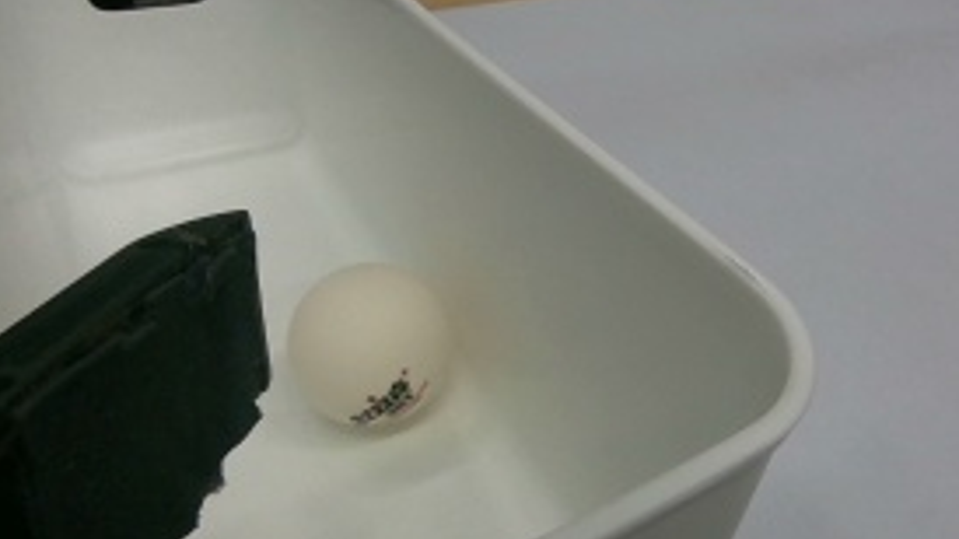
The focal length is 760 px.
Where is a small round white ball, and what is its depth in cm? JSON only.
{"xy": [369, 344], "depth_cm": 17.8}
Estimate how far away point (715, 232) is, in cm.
28.6
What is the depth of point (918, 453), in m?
0.208
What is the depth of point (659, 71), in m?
0.402
